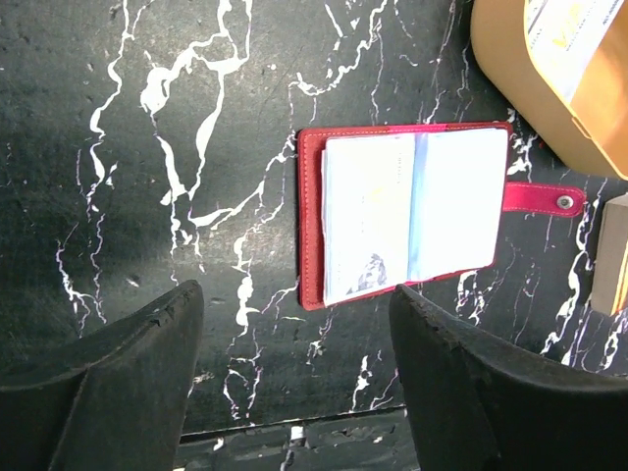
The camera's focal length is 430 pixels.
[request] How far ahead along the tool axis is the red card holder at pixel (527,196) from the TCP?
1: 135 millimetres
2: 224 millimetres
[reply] 1
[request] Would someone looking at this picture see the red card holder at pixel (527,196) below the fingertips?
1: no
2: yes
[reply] 1
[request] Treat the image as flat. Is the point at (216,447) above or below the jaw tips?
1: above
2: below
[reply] 2
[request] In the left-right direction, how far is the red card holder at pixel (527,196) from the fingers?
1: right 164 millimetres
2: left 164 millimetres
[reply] 1
